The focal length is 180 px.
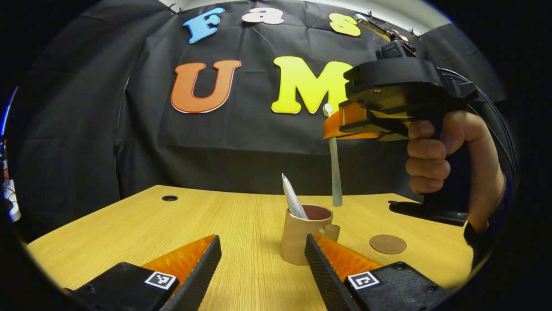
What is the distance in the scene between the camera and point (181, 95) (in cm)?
60.6

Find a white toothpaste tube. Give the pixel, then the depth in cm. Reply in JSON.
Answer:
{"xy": [292, 197], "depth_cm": 23.9}

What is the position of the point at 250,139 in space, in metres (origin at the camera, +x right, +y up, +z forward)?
(-0.093, 0.067, 0.633)

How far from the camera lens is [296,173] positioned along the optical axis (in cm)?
65.4

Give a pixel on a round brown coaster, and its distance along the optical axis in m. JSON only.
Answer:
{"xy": [387, 244], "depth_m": 0.274}

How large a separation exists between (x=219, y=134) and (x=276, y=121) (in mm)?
218

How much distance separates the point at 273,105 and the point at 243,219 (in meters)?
0.469

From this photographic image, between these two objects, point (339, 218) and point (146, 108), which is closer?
point (339, 218)

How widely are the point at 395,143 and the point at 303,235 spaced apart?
69.5cm

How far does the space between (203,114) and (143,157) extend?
1.089ft

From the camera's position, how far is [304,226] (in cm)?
22.2

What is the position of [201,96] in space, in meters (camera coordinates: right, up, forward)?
(-0.292, 0.275, 0.621)

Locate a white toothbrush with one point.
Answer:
(335, 170)

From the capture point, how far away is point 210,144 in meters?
0.618

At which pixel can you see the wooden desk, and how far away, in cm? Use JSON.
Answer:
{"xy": [251, 229], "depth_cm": 35.0}

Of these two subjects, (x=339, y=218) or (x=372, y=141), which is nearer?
(x=339, y=218)

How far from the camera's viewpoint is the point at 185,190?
582 mm

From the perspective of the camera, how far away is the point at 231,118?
631mm

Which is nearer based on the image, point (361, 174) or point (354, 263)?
point (354, 263)

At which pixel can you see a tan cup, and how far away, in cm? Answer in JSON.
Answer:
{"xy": [296, 237], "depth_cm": 22.7}

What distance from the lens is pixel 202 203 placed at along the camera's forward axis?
1.555 feet

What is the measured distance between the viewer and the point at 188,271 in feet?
0.241
